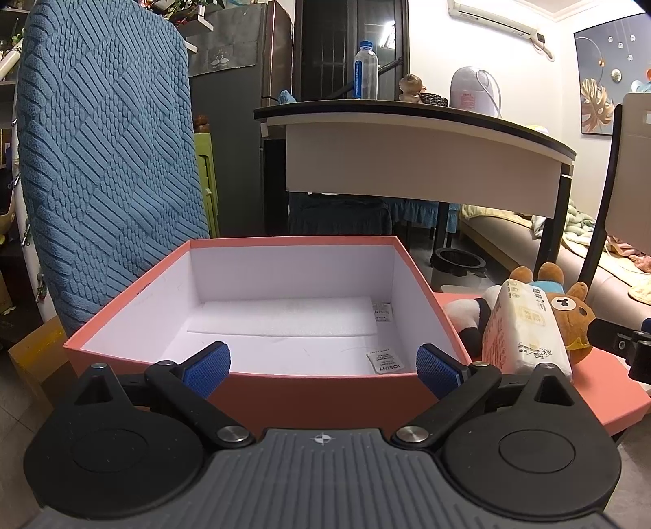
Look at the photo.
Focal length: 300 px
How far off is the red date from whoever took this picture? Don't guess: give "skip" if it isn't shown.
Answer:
skip
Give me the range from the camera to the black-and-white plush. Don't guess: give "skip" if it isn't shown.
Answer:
Approx. 32.0 cm.
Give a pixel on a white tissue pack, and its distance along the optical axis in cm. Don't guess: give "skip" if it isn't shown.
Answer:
(525, 330), 20.6 cm
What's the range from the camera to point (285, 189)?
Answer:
Approx. 65.5 cm.
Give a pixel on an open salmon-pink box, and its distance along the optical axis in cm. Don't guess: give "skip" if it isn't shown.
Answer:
(317, 390), 19.1 cm
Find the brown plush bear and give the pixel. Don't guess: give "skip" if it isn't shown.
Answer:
(570, 313)
